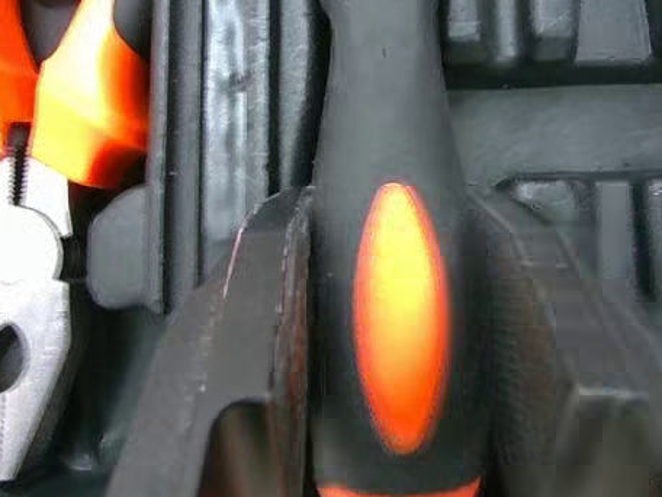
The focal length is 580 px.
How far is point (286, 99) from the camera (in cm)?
10.1
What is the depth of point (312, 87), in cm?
10.2
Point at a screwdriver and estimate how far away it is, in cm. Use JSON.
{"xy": [397, 417], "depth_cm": 7.3}
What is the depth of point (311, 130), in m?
0.102
